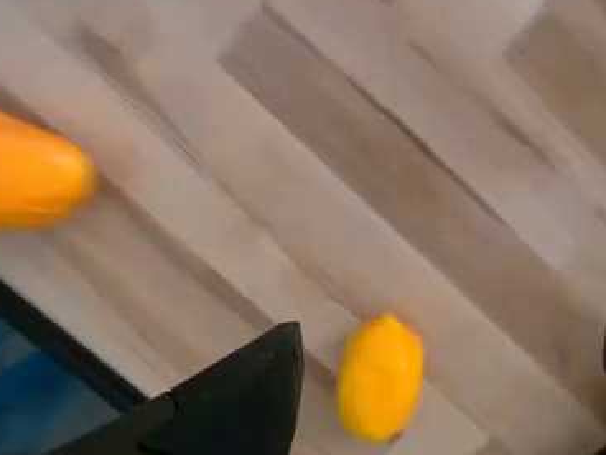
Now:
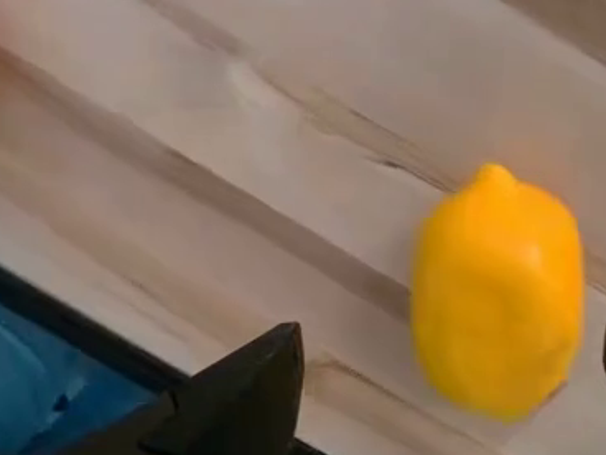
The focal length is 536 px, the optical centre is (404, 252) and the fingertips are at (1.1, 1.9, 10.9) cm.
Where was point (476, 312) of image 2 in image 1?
[373, 384]
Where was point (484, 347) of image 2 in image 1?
[373, 401]
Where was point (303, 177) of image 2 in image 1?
[285, 298]
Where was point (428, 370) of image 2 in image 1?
[343, 412]
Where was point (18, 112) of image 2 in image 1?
[120, 230]
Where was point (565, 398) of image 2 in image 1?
[402, 442]
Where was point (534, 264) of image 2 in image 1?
[403, 367]
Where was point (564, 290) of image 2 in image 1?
[413, 379]
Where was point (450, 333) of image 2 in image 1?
[358, 392]
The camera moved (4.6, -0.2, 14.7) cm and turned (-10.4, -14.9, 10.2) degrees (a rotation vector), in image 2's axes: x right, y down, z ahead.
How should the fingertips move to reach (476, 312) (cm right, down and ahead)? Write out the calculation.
Same point in image 1: (373, 384)
Lens distortion: small
With the camera's turn undone = (373, 384) rotated by (10.4, 14.9, -10.2) degrees = (528, 277)
Shift in x = 528 - 476 = 52 px
Pixels from centre = 528 - 404 = 124 px
Depth = (focal length * move right - pixels from centre * move ahead) / shift = (536 * 4.6 - 124 * 14.7) / 52 = (2465.6 - 1822.8) / 52 = 642.8 / 52 = 12.4 cm
Right of the camera = (x - centre x) * depth / focal length = (476 - 404) * 12.4 / 536 = 1.7 cm
Down from the camera = (y - centre y) * depth / focal length = (312 - 252) * 12.4 / 536 = 1.4 cm
Offset = (right, down, depth) - fingertips = (1.7, 1.4, 12.4) - (1.1, 1.9, 10.9) = (0.6, -0.5, 1.5) cm
Is that point where the fingertips would close? no
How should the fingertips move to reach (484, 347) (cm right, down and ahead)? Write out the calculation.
Same point in image 1: (373, 401)
Lens distortion: small
With the camera's turn undone = (373, 401) rotated by (10.4, 14.9, -10.2) degrees = (531, 293)
Shift in y = 293 - 347 = -54 px
Pixels from centre = 293 - 252 = 41 px
Depth = (focal length * move down - pixels from centre * move ahead) / shift = (536 * (-0.2) - 41 * 14.7) / (-54) = (-107.2 - 602.7) / (-54) = -709.9 / (-54) = 13.1 cm
Right of the camera = (x - centre x) * depth / focal length = (484 - 404) * 13.1 / 536 = 2.0 cm
Down from the camera = (y - centre y) * depth / focal length = (347 - 252) * 13.1 / 536 = 2.3 cm
Offset = (right, down, depth) - fingertips = (2.0, 2.3, 13.1) - (1.1, 1.9, 10.9) = (0.9, 0.4, 2.2) cm
Is that point where the fingertips would close? no
